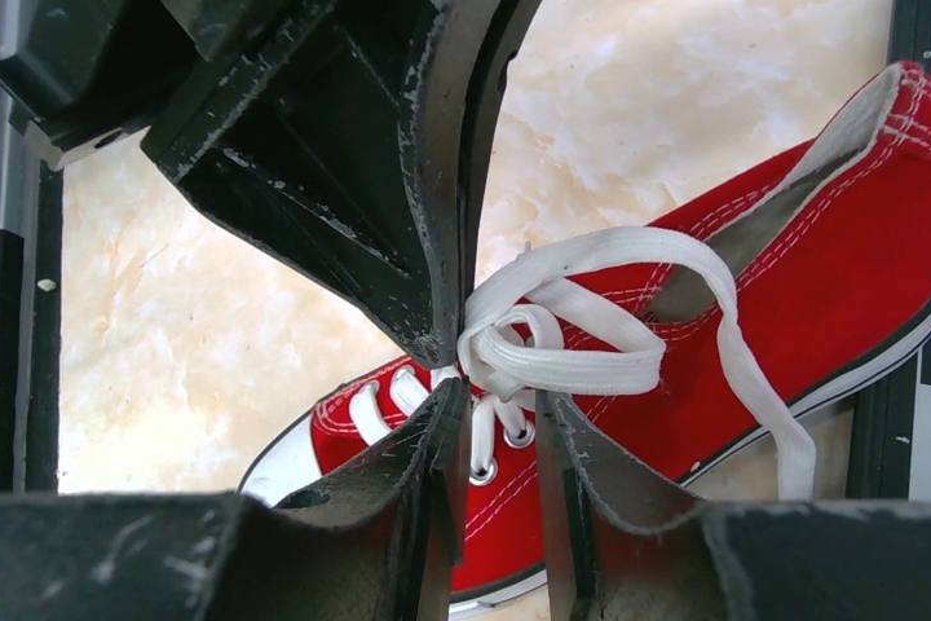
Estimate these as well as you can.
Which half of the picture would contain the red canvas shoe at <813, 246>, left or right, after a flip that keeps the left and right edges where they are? Right
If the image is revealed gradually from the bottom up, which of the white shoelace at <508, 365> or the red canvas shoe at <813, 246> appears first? The white shoelace
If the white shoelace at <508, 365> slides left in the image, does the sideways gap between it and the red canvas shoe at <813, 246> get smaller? No
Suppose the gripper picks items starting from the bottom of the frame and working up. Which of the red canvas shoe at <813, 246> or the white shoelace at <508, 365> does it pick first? The white shoelace
